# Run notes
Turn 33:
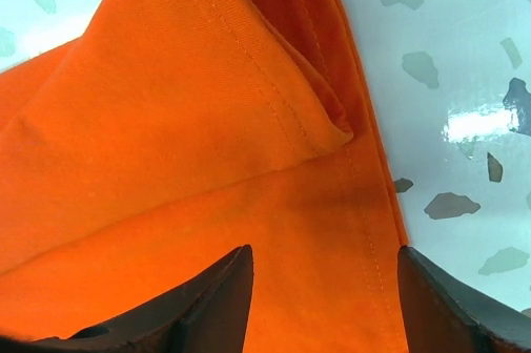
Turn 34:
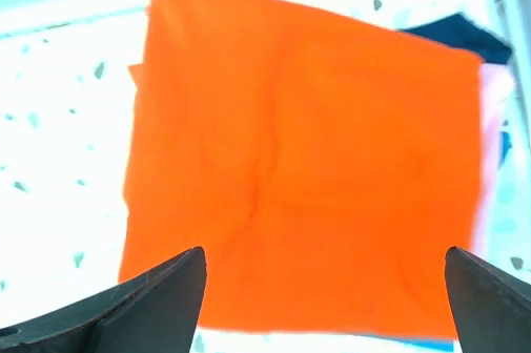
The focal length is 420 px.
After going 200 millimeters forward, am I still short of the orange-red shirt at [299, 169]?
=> No.
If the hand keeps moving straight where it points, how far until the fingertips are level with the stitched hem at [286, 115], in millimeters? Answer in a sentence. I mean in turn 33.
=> The stitched hem at [286, 115] is 33 millimeters ahead.
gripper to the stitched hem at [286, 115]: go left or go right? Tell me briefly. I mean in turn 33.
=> left
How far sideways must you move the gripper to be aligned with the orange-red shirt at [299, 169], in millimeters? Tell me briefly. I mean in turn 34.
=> 17 millimeters to the left, more or less.
